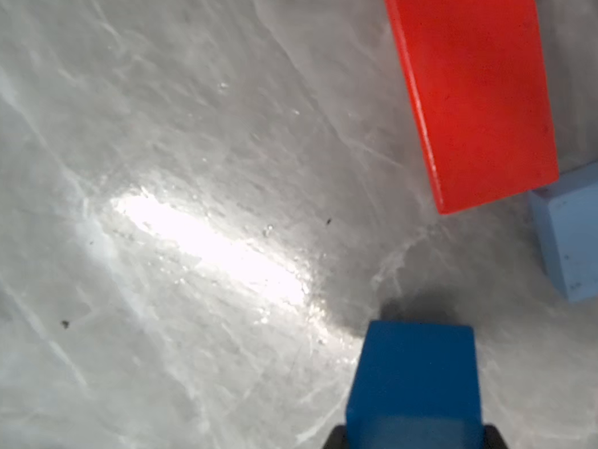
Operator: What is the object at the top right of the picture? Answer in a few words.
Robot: A red block
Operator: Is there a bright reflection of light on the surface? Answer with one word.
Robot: Yes
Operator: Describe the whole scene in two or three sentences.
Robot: A shiny grey surface with pale, marble-like veins fills most of the view, with a bright streak of glare on it. A red block lies towards the top right, with a lighter blue block next to it at the right edge. A darker blue block is at the bottom, between the dark tips of what looks like the gripper.
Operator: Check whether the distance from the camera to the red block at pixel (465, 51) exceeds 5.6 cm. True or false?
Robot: true
